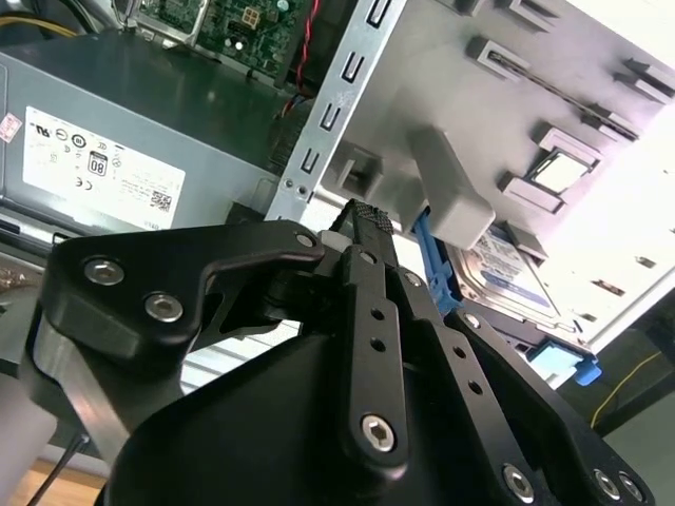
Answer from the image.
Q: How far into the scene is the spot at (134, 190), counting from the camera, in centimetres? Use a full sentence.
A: Seen from the camera, the spot at (134, 190) lies at a depth of 21.6 cm.
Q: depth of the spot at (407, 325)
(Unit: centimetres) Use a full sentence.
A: In this image, the depth of the spot at (407, 325) is roughly 10.8 cm.
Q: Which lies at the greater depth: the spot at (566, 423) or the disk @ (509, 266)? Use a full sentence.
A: When the spot at (566, 423) and the disk @ (509, 266) are compared by camera distance, the farther is the disk @ (509, 266).
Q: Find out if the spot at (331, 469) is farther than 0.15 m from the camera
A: No.
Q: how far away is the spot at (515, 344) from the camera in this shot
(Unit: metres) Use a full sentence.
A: The distance between the lens and the spot at (515, 344) is 0.266 m.
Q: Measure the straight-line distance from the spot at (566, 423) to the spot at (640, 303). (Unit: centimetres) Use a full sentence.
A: Measured in 3D, the distance from the spot at (566, 423) to the spot at (640, 303) is 44.4 cm.
